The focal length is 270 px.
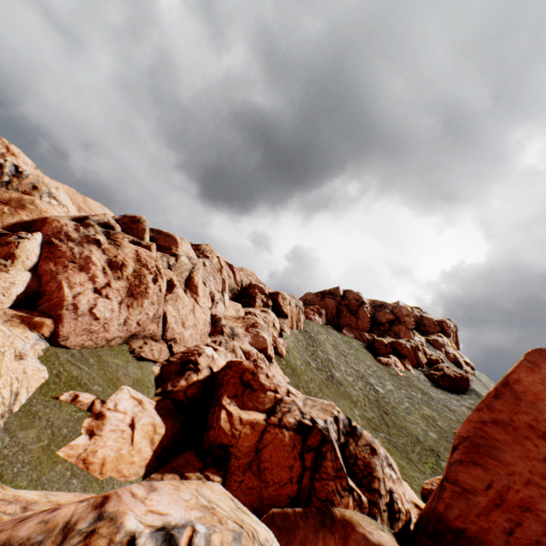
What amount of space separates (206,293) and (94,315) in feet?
36.1

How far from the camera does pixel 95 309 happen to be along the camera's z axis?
44.1ft

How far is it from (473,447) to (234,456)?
11.3 m

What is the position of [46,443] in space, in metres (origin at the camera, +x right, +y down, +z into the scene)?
(-7.44, 5.59, 8.97)

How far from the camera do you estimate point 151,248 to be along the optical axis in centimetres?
1947

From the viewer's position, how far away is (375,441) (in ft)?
46.4

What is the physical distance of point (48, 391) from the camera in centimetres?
1029

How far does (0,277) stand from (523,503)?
2407 cm

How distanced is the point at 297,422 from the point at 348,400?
78.8 feet

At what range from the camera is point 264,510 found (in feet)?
35.1

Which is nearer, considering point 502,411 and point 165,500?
point 165,500

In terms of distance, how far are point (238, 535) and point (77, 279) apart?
13.3 m

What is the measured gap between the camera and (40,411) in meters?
9.58

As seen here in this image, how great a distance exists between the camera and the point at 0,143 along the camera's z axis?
2724 inches

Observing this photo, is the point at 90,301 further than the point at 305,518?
Yes

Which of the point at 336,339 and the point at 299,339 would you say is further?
the point at 336,339

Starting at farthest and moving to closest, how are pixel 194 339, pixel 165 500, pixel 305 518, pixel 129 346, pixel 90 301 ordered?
1. pixel 194 339
2. pixel 129 346
3. pixel 90 301
4. pixel 305 518
5. pixel 165 500

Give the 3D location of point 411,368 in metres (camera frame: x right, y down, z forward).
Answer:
(27.99, 19.38, 55.12)

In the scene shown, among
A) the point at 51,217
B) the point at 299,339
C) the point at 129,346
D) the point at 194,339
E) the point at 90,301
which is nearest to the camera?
the point at 90,301

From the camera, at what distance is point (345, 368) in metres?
42.4

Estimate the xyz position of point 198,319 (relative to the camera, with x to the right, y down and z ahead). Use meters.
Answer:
(-5.98, 3.72, 21.86)

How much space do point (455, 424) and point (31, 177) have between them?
8964cm

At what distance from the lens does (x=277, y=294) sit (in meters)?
45.0
